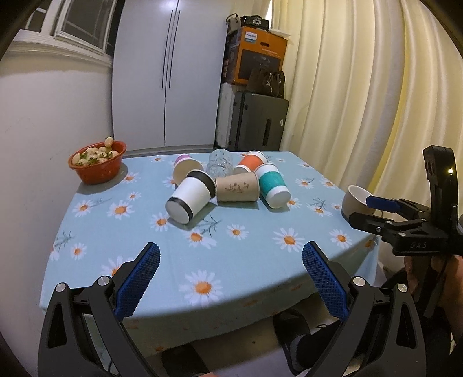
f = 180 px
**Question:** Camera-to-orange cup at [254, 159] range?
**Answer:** 0.471 m

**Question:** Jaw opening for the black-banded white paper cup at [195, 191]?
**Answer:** 0.060 m

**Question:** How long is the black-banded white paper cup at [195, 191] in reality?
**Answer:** 0.109 m

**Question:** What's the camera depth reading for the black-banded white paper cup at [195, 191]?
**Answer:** 0.323 m

